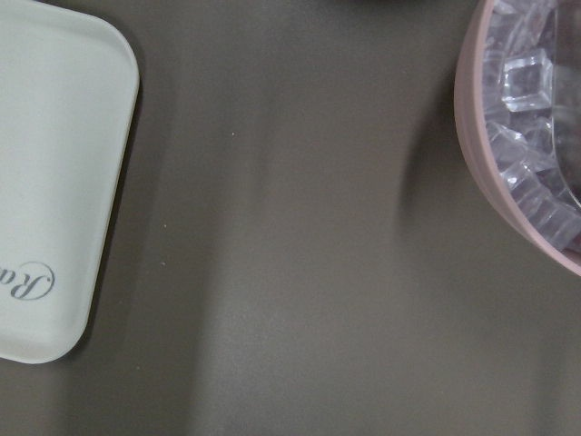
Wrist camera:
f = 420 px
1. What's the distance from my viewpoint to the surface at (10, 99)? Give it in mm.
269
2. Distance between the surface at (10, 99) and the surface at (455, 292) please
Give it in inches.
12.7
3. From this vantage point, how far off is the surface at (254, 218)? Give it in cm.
28.2
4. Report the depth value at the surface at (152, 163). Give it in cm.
27.6
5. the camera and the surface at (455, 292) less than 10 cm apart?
No
